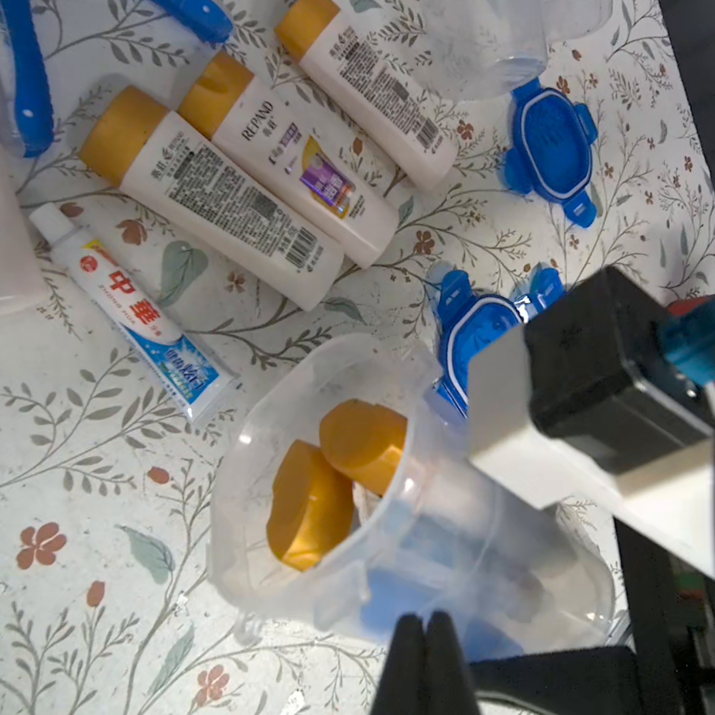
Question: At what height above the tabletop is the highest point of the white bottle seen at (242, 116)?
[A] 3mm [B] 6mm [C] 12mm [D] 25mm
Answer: [D] 25mm

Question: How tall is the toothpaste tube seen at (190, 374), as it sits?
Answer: 20mm.

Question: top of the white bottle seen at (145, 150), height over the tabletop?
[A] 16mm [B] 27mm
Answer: [B] 27mm

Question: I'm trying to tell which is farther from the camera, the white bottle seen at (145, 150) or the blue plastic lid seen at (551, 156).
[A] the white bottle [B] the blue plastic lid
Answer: [B] the blue plastic lid

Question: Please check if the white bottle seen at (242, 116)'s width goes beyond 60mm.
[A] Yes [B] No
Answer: [B] No

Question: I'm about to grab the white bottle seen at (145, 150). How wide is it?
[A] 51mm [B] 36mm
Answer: [B] 36mm

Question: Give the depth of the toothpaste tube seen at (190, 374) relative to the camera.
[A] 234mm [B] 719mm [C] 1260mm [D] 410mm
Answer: [A] 234mm

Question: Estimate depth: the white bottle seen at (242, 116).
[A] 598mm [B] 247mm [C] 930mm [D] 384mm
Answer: [B] 247mm

